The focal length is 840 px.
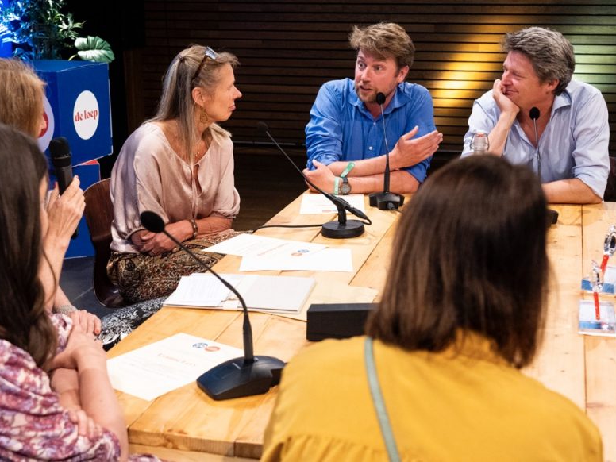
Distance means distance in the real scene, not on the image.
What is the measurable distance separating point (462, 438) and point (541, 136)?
2635 millimetres

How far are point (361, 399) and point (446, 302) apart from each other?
0.17m

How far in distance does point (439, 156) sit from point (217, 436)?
651 centimetres

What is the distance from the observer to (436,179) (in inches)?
45.2

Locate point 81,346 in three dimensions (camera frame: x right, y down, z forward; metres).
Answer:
(-0.47, 0.24, 1.77)

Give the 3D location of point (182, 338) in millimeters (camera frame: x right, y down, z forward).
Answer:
(-297, 256, 2011)

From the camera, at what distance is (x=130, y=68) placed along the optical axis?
26.1 feet

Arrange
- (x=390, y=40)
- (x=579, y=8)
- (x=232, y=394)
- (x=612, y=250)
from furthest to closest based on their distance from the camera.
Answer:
1. (x=579, y=8)
2. (x=390, y=40)
3. (x=612, y=250)
4. (x=232, y=394)

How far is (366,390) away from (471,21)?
6.89m

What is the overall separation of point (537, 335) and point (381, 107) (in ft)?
8.32

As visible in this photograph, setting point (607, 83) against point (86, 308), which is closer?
point (86, 308)

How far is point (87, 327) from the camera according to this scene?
6.70ft

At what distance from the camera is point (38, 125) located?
2.36m

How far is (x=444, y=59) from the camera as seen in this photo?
7628 mm

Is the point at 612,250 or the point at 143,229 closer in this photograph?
the point at 612,250

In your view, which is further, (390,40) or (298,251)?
(390,40)

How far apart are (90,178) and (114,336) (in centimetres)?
308

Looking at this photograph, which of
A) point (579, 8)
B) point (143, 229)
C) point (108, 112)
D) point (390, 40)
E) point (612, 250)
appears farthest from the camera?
point (579, 8)

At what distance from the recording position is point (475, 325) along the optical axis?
111 centimetres

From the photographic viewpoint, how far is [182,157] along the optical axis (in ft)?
10.6

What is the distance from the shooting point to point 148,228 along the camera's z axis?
1.71 m

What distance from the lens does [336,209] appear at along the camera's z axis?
10.5 feet

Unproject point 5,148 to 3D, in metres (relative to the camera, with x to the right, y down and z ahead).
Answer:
(-0.49, -0.13, 1.39)
